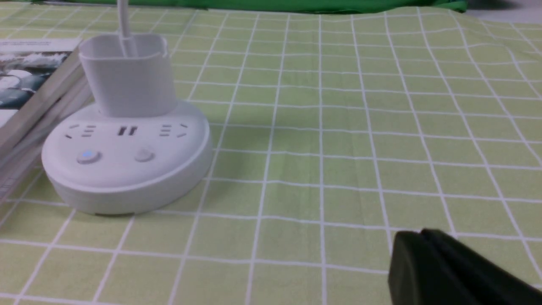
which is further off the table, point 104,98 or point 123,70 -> point 123,70
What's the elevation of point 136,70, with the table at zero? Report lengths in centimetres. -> 7.4
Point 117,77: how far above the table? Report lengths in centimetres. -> 6.9
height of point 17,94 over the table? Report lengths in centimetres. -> 3.8
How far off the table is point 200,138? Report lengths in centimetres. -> 2.8
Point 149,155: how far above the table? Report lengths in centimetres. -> 3.2
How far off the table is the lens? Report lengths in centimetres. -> 22.8
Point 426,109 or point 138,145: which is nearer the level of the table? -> point 426,109
